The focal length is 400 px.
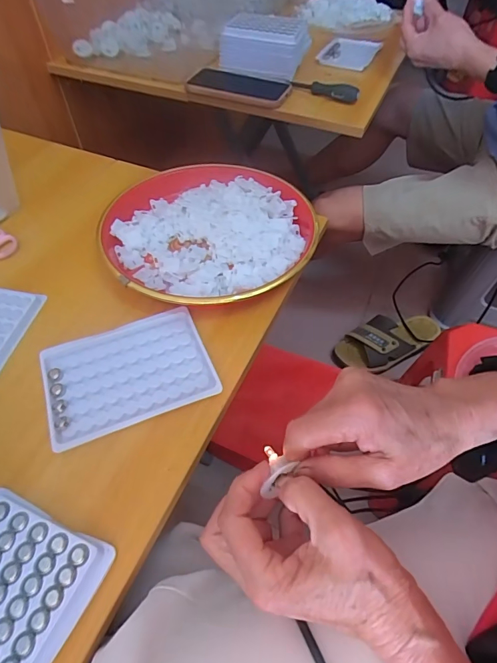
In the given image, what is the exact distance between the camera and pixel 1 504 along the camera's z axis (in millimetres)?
257

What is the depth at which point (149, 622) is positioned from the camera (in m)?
0.227

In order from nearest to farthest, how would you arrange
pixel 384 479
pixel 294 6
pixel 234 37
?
1. pixel 384 479
2. pixel 234 37
3. pixel 294 6

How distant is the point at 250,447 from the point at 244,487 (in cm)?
48.8

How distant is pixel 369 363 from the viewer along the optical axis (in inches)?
34.81

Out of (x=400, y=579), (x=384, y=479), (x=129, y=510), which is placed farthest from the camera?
(x=129, y=510)

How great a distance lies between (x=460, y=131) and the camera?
86.7cm

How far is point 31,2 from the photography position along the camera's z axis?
657 millimetres

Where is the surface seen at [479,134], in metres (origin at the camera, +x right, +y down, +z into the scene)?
(0.495, -0.422, 0.856)

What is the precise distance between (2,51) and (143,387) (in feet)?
2.175

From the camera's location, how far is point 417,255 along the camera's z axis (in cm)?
100.2

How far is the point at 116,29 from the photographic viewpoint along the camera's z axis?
0.702 meters

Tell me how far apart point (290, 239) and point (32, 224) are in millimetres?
291

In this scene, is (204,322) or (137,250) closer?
(204,322)

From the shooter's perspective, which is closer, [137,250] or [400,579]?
[400,579]

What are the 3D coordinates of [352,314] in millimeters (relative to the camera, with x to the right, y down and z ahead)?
(269, -44, 1034)

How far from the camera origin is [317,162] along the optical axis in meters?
1.114

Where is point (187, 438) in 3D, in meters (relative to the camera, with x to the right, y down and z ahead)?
(-0.046, 0.080, 0.298)

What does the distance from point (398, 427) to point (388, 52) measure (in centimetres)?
77.8

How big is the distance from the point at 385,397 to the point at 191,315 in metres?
0.187

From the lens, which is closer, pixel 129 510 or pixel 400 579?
pixel 400 579

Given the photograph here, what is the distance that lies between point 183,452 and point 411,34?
27.50 inches

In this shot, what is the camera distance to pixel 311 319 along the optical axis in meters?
1.024
